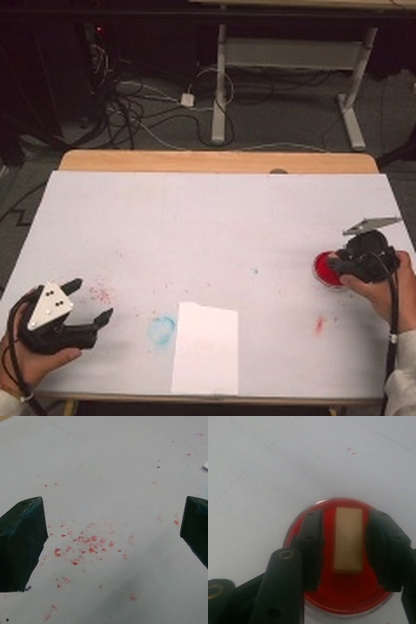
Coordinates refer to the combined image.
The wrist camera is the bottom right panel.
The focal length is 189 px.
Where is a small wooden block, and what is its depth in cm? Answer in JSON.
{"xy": [348, 540], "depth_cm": 9.3}
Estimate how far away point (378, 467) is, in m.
0.166
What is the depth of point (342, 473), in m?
0.161
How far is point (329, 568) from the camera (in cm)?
10.8
